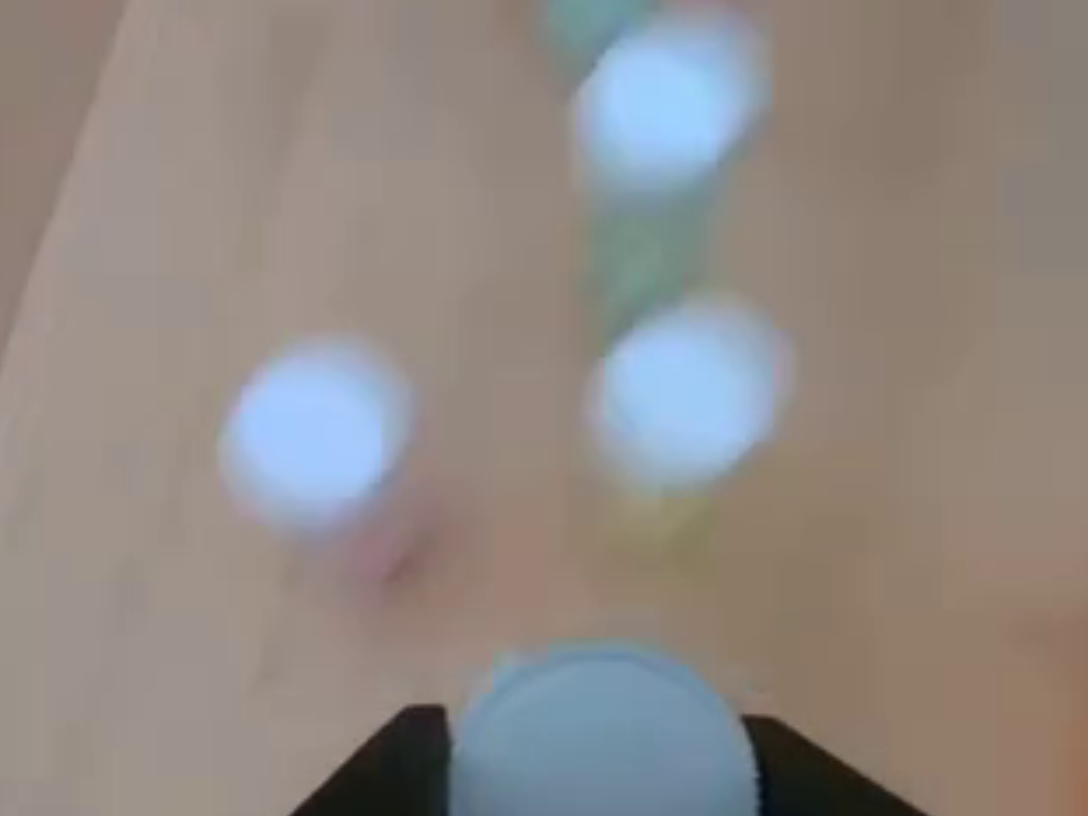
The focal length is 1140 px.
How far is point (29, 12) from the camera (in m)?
0.263
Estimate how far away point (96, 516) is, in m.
0.236
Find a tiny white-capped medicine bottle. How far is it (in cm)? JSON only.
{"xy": [599, 796], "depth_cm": 9.0}
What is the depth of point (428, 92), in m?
0.257
